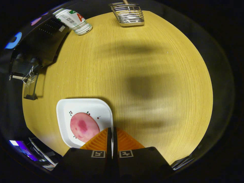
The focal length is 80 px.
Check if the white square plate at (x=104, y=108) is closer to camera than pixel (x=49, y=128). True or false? true
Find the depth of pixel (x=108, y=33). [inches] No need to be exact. 6 inches
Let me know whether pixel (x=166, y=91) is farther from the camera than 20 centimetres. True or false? false
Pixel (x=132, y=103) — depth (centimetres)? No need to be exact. 14 centimetres
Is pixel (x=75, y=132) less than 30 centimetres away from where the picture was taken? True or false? true
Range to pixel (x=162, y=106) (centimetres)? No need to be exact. 13 centimetres
